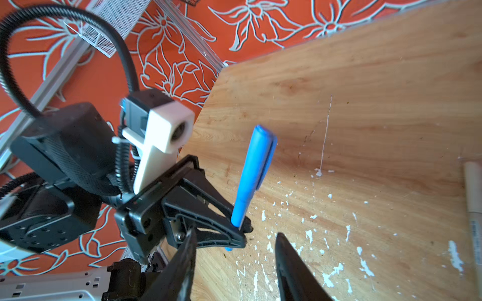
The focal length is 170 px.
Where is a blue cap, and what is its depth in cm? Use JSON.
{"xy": [256, 156], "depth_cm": 9.7}
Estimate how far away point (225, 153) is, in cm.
52.6
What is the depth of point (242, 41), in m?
0.659
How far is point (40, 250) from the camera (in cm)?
18.8
